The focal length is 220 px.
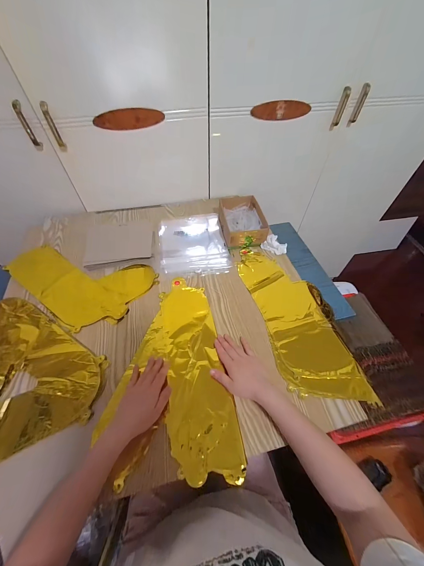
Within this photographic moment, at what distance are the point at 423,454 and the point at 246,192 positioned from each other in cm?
107.6

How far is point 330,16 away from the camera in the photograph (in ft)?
1.982

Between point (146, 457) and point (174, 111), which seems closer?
point (146, 457)

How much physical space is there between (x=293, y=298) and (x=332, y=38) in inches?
29.52

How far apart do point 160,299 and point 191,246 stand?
0.732ft

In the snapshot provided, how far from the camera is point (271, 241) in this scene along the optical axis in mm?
692

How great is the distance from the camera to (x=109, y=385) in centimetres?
45.7

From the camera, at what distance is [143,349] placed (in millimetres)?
503

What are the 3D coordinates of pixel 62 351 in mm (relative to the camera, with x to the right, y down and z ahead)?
(-336, 153, 495)

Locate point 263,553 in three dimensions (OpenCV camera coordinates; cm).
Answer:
(5.8, 30.2, 24.7)

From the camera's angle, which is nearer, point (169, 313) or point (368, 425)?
point (169, 313)

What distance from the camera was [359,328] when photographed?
81.3 centimetres

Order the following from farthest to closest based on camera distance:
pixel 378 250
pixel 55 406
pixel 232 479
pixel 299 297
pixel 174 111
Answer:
pixel 378 250
pixel 174 111
pixel 299 297
pixel 55 406
pixel 232 479

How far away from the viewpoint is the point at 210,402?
43.1 centimetres

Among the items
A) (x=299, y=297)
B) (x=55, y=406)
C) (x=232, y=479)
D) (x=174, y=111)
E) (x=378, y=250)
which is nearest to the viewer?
(x=232, y=479)

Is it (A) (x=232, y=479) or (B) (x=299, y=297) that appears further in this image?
(B) (x=299, y=297)

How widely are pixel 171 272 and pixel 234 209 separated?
0.321 meters

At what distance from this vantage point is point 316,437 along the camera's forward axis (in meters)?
0.364

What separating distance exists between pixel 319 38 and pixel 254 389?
3.166ft

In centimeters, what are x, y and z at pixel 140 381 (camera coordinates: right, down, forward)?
(-14.3, 19.7, 44.1)

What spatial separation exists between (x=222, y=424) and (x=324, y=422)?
0.197 metres

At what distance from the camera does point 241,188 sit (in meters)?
1.018

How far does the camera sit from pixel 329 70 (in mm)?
678
